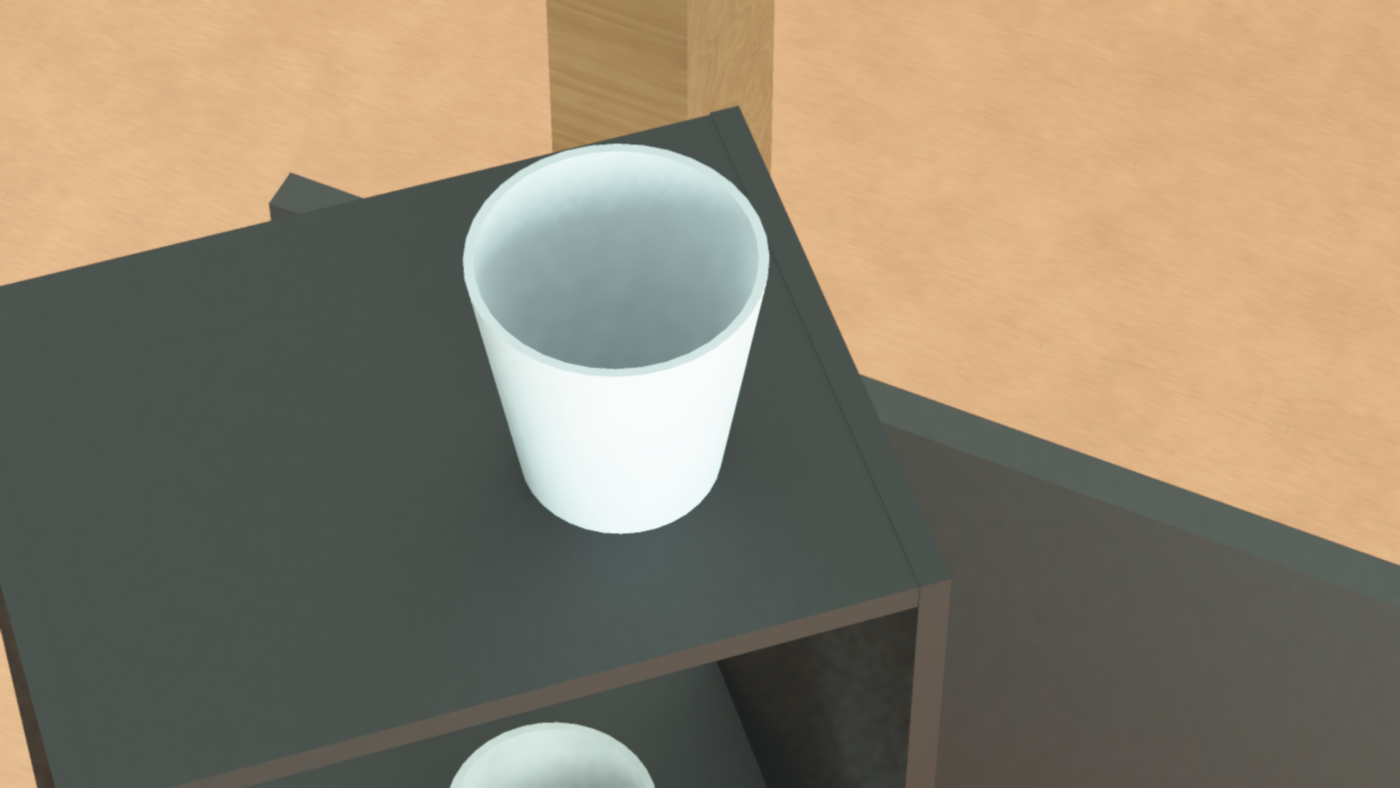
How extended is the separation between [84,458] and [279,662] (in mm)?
103

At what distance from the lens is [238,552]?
1263mm

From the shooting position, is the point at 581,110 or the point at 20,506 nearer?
the point at 20,506

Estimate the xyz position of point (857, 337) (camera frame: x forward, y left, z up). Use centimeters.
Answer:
(307.4, -11.9, 4.3)

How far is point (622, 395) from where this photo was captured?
119.5 centimetres

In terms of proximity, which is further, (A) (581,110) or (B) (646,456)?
(A) (581,110)

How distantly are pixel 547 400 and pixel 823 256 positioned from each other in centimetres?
192.4

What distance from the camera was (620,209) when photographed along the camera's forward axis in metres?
1.256

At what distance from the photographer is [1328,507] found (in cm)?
297.4

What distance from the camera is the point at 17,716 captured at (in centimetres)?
286.0

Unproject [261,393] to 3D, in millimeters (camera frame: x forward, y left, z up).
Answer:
(1303, 140, 0)

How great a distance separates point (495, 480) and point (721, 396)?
0.094m

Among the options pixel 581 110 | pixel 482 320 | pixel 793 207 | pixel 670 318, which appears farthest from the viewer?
pixel 793 207

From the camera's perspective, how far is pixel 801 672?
1.460 metres

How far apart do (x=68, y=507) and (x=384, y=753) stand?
0.338m

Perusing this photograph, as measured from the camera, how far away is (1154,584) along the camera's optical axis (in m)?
1.706

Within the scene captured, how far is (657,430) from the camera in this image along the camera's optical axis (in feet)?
3.991

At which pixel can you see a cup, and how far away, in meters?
(617,300), 1.282 meters
